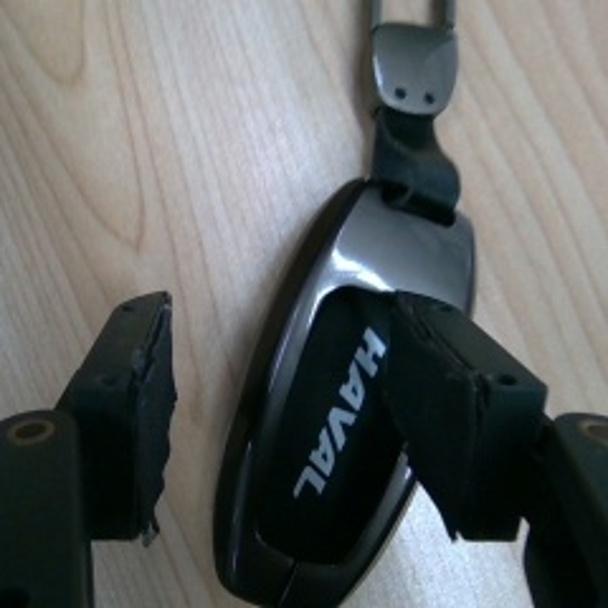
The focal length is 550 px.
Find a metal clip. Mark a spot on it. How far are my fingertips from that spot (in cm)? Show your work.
Where the fingertips would meet: at (278, 335), depth ≈ 11.2 cm
Metal clip: at (411, 49), depth ≈ 12.1 cm
Forward = object depth - fingertip depth = 12.1 - 11.2 = 0.9 cm
Right of the fingertips ≈ 3.0 cm
Down from the fingertips ≈ -6.3 cm
Distance = sqrt(forward^2 + right^2 + down^2) = sqrt(0.9^2 + 3.0^2 + (-6.3)^2) = 7.0 cm
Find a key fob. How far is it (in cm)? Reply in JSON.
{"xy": [315, 485], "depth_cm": 11.3}
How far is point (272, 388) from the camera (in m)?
0.107
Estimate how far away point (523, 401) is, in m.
0.065
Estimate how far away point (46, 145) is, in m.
0.122
